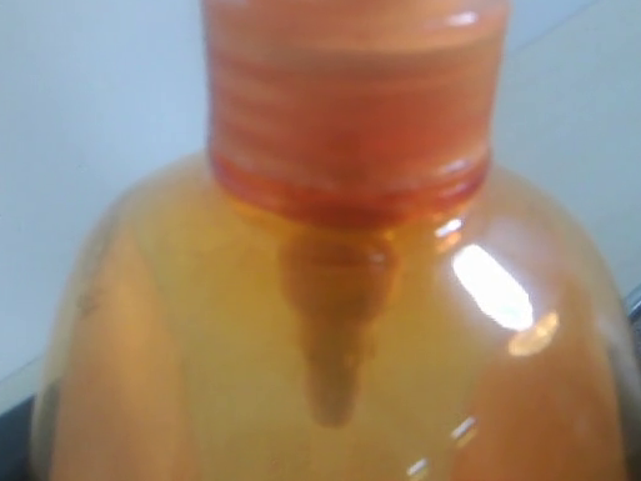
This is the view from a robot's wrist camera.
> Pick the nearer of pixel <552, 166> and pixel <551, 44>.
Pixel <552, 166>
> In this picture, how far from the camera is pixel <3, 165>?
39.7 centimetres
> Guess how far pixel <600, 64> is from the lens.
44.6 centimetres
